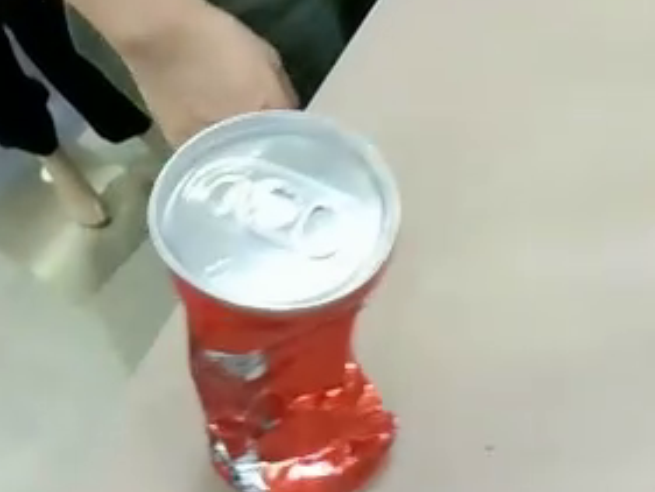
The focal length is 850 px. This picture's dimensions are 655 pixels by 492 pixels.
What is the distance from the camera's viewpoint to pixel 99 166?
5.352 feet

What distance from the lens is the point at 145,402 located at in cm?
29.3

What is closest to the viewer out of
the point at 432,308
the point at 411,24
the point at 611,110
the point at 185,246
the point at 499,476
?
the point at 185,246

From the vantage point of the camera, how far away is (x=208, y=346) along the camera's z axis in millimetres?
190

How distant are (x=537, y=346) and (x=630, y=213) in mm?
67

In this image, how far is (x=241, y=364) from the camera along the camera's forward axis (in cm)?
19.4

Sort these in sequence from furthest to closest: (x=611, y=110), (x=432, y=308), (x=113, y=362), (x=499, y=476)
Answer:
(x=113, y=362) > (x=611, y=110) > (x=432, y=308) > (x=499, y=476)

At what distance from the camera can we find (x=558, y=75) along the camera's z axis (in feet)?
1.145

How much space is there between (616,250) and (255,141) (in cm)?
16.2

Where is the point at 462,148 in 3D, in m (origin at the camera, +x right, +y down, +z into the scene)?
(0.054, -0.039, 0.335)

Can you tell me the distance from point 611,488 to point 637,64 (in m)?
0.190

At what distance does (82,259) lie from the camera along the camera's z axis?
149.7 cm

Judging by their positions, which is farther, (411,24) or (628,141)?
(411,24)

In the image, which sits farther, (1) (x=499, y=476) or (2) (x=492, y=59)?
(2) (x=492, y=59)

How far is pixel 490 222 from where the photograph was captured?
311 millimetres

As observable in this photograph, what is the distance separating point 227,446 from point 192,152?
0.316 ft

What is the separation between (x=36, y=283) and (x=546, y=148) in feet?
4.404

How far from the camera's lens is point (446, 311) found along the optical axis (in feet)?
0.954

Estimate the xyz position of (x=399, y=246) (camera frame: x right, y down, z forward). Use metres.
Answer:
(0.027, 0.000, 0.312)

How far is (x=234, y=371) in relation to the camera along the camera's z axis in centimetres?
19.6

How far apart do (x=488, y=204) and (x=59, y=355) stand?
1.221m

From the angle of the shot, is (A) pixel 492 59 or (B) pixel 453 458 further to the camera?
(A) pixel 492 59

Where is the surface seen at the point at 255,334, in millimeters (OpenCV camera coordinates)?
(-15, 19, 177)
